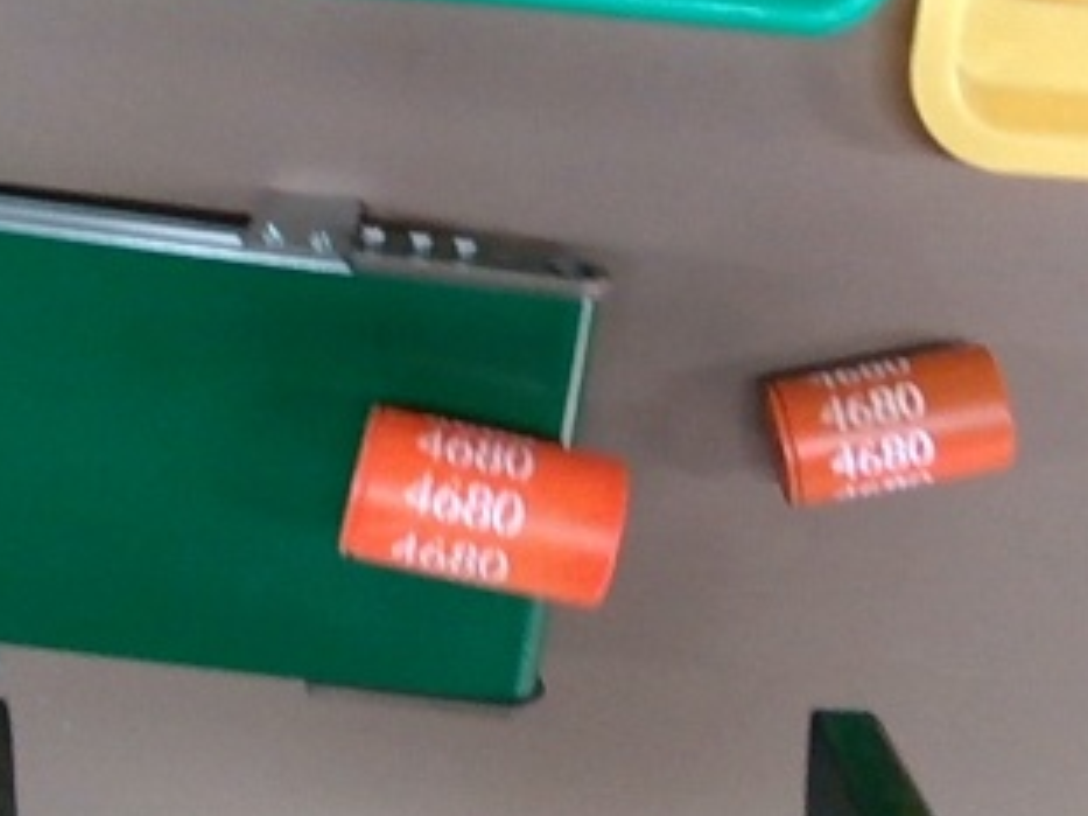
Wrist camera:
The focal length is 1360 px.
The span of the orange cylinder at (453, 499) from edge to edge is 0.048 metres.
The distance from the camera to the orange cylinder at (453, 499) comes out to 0.416 metres.
The estimate for the length of the orange cylinder at (453, 499) is 0.084 metres.
